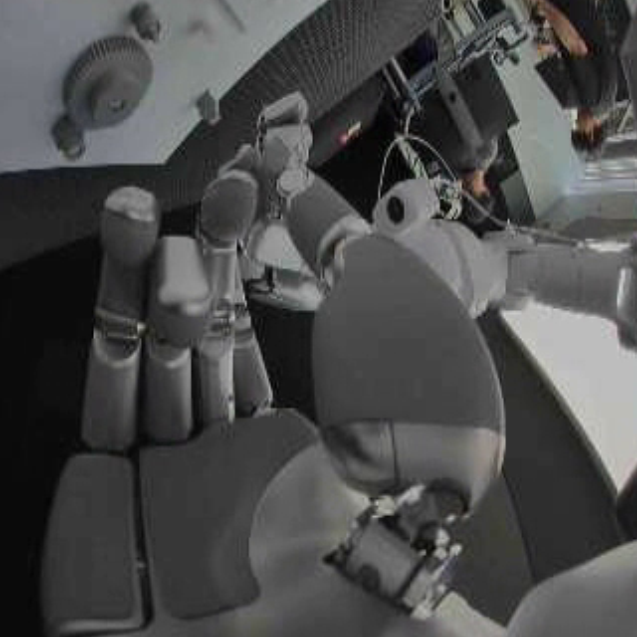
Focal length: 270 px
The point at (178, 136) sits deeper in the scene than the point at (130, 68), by 14.0 cm.
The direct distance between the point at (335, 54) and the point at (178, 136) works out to 26.2 cm.
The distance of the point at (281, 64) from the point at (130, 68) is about 21.8 cm.
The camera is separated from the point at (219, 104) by 24.7 cm.
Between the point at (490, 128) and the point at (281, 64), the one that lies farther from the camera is the point at (490, 128).
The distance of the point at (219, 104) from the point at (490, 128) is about 124.9 cm.
